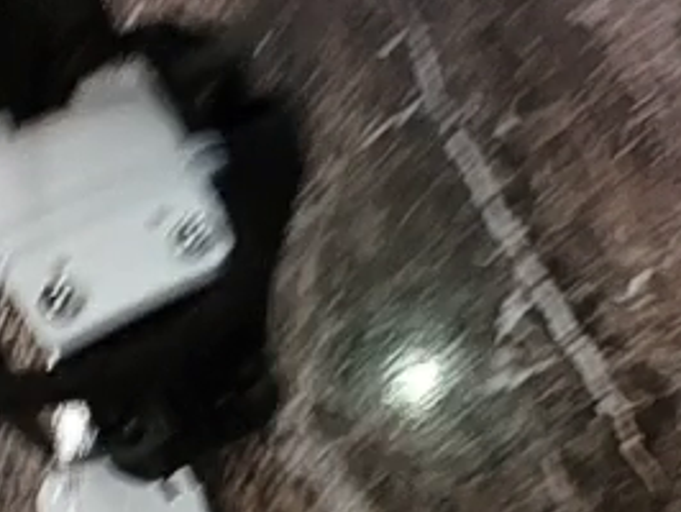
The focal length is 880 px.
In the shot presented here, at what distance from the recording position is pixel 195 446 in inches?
5.87

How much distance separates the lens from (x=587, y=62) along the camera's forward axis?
41.0 centimetres

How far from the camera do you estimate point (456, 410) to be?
1.015 ft

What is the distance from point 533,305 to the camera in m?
0.33

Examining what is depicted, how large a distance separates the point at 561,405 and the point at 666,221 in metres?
0.10

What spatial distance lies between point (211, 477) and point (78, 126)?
158mm

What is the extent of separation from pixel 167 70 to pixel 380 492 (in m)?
0.16

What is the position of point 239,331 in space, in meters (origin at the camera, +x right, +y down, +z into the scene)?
(-0.017, 0.013, 0.147)

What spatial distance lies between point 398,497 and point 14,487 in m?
0.14

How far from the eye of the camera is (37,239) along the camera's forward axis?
151 mm

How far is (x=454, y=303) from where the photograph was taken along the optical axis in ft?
1.10

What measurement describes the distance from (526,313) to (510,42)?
15.5 centimetres

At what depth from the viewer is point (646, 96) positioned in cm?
39.8

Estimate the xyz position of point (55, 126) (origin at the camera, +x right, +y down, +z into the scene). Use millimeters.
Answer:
(-61, -28, 179)

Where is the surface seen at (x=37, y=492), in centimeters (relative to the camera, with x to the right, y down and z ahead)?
(-11.0, 8.2, 29.3)

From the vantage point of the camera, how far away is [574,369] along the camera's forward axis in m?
0.32

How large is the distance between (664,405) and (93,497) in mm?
207

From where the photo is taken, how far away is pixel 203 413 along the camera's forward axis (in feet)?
0.47
